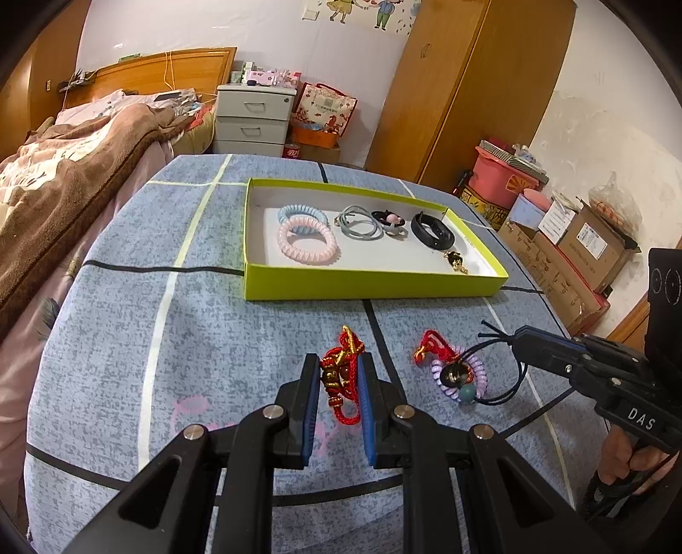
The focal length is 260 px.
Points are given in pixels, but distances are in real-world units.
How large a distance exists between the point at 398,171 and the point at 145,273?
1.353 metres

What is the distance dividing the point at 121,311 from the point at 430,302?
25.8 centimetres

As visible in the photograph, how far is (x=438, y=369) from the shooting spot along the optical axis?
0.176m

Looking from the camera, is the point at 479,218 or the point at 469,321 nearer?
the point at 469,321

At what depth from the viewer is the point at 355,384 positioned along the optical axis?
12.4 cm

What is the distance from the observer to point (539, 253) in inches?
23.94

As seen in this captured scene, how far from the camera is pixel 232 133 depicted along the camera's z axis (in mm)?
1067

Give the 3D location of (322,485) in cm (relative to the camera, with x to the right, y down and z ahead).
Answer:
(-0.8, 9.9, 10.9)

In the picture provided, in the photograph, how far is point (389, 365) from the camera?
0.572 feet

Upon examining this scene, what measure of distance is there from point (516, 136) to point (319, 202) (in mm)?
1282

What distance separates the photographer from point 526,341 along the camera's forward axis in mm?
119

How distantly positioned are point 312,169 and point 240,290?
0.283 m

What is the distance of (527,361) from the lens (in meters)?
0.119

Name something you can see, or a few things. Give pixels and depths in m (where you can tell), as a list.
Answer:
- dark elastic hair tie (490,371)
- red cord charm (430,344)
- small gold charm (456,261): 0.283 m
- black band (432,232)
- green-rimmed tray (374,288): 0.204 m
- blue checked cloth (203,331): 0.156 m

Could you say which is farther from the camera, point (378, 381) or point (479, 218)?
point (479, 218)

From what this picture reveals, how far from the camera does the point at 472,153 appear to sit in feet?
3.192

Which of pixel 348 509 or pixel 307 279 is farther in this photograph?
pixel 307 279

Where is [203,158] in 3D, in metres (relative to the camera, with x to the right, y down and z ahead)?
(-0.214, -0.216, 0.340)
